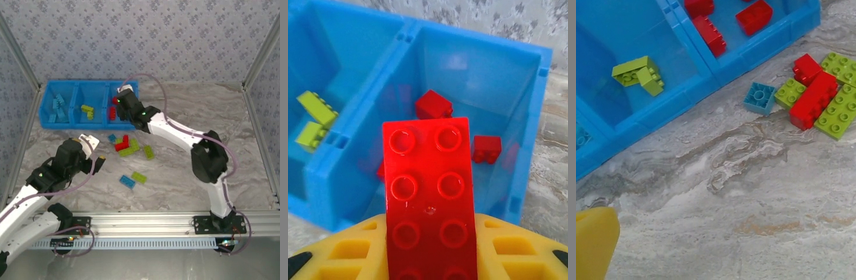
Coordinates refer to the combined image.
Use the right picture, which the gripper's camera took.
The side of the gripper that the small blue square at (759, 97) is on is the right.
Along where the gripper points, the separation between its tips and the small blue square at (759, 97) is 23 centimeters.
